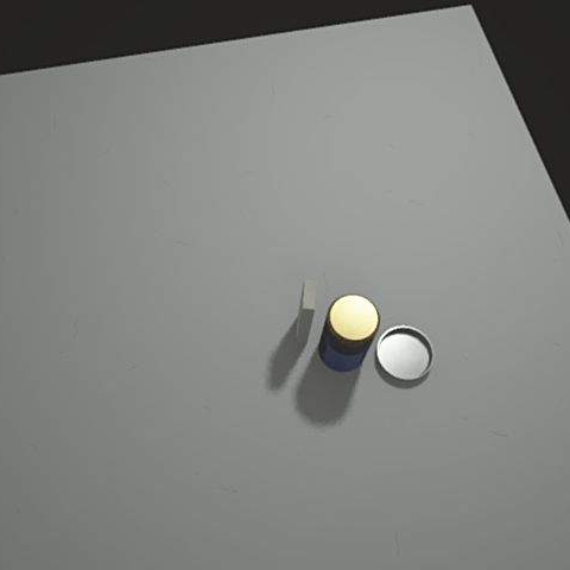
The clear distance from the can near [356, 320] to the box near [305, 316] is 1.6 centimeters.
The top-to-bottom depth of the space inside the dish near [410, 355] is 1.3 centimeters.
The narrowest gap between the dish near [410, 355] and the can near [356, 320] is 1.4 centimeters.
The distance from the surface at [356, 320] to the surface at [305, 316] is 6.7 centimeters.
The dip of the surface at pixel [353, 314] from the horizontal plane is 0°.
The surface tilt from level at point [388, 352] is 0°.
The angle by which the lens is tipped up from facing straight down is 25°.
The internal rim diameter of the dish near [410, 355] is 7.4 centimeters.
